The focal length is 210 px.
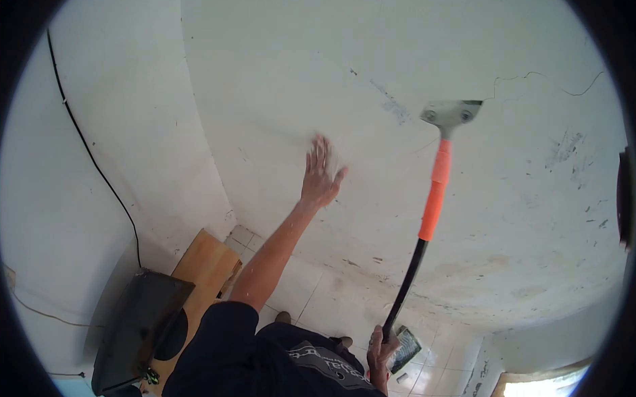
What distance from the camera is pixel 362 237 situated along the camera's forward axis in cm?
82.9

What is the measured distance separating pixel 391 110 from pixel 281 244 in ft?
1.170

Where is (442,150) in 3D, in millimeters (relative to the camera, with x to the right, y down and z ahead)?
(194, -75, 278)

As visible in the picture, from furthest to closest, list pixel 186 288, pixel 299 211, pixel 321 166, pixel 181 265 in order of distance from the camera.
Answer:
pixel 181 265
pixel 186 288
pixel 321 166
pixel 299 211

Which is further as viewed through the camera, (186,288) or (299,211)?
(186,288)

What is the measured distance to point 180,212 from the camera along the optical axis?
0.835 metres

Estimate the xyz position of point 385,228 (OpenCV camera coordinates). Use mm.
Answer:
(239, 106, 707)

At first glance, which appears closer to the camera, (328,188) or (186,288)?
(328,188)

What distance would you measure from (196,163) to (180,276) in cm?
66.4

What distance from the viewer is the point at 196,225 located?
104.3 cm

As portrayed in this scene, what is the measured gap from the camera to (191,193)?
0.863m

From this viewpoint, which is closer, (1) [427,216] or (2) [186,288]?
(1) [427,216]

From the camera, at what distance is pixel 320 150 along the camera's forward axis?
1.709ft

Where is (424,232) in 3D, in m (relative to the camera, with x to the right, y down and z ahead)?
(0.183, 0.058, 0.322)

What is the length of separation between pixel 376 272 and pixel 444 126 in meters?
0.967

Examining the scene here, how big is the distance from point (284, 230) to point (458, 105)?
0.408 metres

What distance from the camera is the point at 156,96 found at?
435mm

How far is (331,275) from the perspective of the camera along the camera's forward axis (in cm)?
145.0

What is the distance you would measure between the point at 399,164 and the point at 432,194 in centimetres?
17.7

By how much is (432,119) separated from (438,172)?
8.7 centimetres

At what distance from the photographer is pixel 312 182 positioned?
1.697 ft

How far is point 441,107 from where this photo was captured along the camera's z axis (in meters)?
0.270

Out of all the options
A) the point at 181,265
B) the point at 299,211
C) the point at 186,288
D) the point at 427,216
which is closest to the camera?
the point at 427,216
